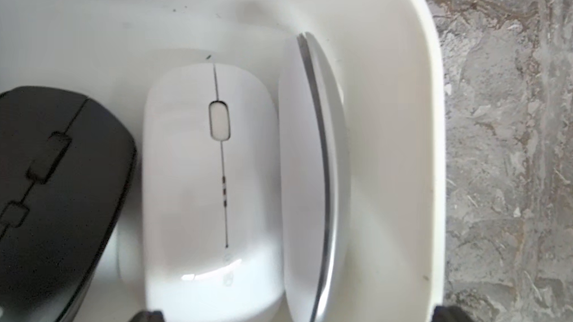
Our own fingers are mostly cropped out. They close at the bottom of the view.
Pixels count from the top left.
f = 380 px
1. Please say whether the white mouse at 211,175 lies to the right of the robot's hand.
No.
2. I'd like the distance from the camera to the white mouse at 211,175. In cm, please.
The white mouse at 211,175 sits about 14.2 cm away.
